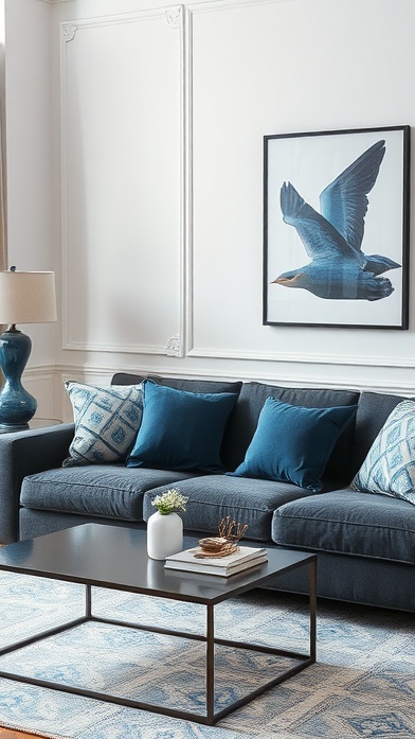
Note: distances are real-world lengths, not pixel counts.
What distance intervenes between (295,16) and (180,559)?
3.00 meters

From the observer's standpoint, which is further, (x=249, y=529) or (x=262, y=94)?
(x=262, y=94)

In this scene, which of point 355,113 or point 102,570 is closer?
point 102,570

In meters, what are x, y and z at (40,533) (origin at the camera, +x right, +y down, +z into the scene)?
(-0.76, 0.75, 4.96)

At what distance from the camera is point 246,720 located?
3.28 metres

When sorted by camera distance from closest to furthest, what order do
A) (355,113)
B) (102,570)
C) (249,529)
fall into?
(102,570) < (249,529) < (355,113)

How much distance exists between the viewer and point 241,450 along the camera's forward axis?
5.15 m

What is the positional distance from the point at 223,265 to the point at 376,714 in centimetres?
289

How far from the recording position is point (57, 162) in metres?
6.29

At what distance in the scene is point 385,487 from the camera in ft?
14.2

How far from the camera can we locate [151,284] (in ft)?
19.5

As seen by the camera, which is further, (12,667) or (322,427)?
(322,427)

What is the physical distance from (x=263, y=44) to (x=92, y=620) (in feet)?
9.83

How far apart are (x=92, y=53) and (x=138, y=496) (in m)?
2.74

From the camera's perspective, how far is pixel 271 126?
546cm

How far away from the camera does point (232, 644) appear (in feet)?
12.9

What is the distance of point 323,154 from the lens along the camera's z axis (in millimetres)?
5261

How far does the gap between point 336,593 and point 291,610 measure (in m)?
0.30

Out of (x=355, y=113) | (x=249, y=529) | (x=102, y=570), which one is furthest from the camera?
(x=355, y=113)

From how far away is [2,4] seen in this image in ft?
19.4

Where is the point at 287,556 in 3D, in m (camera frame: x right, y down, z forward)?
(0.28, 0.66, 3.81)

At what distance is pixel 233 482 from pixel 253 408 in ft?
2.06

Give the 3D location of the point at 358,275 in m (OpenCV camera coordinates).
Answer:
(0.73, -0.46, 5.19)
